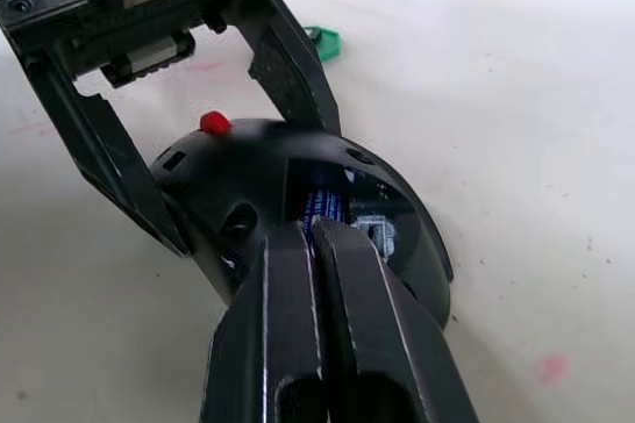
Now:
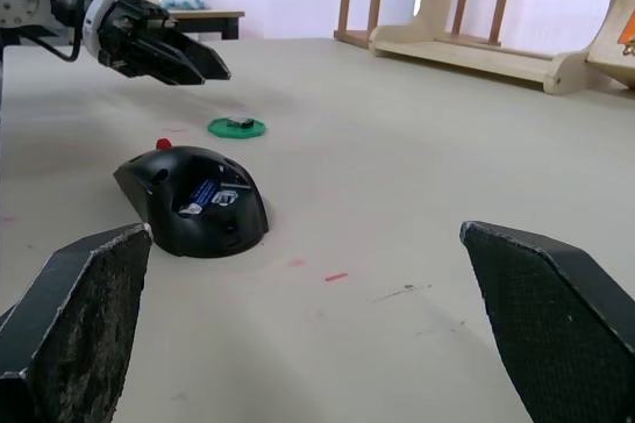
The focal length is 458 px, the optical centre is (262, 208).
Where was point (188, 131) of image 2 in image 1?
[228, 66]
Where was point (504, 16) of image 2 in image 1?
out of view
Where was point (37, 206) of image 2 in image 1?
[22, 274]
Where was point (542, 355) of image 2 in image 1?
on the gripper
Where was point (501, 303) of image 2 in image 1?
on the gripper
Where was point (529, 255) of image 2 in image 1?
on the gripper
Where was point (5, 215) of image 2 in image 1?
out of view
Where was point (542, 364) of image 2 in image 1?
on the gripper
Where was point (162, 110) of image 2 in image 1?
hidden
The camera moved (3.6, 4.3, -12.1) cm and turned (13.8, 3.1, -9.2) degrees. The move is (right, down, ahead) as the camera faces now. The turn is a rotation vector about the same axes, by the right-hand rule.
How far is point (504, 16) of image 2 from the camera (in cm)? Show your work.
Match in image 1: out of view, so can't triangulate
Depth by eye ≈ 86.2 cm
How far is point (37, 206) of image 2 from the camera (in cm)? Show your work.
Match in image 1: (22, 274)
Lens distortion: small
With the camera's turn undone = (22, 274) rotated by (-13.8, -3.1, 9.2) degrees = (-43, 350)
Shift in y = 350 - 206 = 144 px
Pixels from centre = 350 - 208 = 142 px
Depth = (focal length × move down - pixels from centre × move ahead) / shift = (458 × 4.3 - 142 × (-12.1)) / 144 = (1969.4 - (-1718.2)) / 144 = 3687.6 / 144 = 25.6 cm
